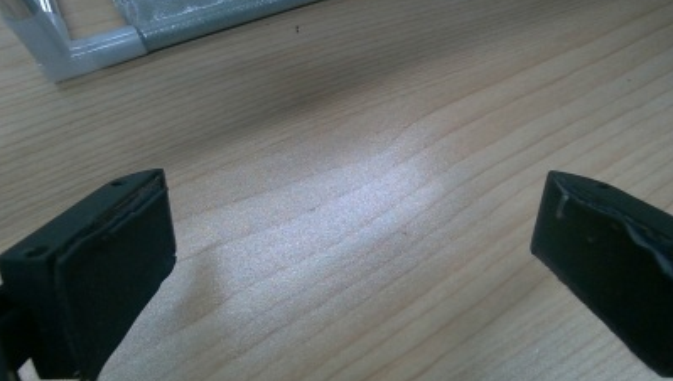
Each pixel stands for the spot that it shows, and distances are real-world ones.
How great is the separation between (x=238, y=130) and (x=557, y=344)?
0.13 m

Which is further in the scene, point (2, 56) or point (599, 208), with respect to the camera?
point (2, 56)

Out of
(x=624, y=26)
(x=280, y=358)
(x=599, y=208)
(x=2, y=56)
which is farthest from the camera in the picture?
(x=624, y=26)

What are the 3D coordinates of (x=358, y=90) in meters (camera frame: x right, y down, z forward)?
(0.009, -0.041, 0.149)

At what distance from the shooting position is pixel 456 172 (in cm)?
13.8

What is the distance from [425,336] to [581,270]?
0.05 metres

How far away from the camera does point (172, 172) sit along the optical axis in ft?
0.41

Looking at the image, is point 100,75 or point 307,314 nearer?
point 307,314

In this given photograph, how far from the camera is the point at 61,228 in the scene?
0.195 feet

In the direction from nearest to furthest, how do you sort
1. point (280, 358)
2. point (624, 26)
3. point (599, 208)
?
point (599, 208) < point (280, 358) < point (624, 26)

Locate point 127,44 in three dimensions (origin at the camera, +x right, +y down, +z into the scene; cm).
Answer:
(-8.0, -5.6, 13.6)

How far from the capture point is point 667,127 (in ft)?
0.53

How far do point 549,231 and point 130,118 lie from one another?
0.14 meters

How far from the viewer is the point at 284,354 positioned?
0.11 meters

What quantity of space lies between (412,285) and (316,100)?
79 millimetres

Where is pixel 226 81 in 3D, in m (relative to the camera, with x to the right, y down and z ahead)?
(-0.044, -0.043, 0.143)

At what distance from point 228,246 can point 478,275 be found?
0.08m

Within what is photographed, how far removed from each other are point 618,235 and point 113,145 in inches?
5.73

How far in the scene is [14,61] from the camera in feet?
0.45

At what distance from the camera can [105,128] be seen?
12.9 centimetres

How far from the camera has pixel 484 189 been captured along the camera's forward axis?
137 millimetres

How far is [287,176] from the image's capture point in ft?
0.42

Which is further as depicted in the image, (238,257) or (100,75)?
(100,75)
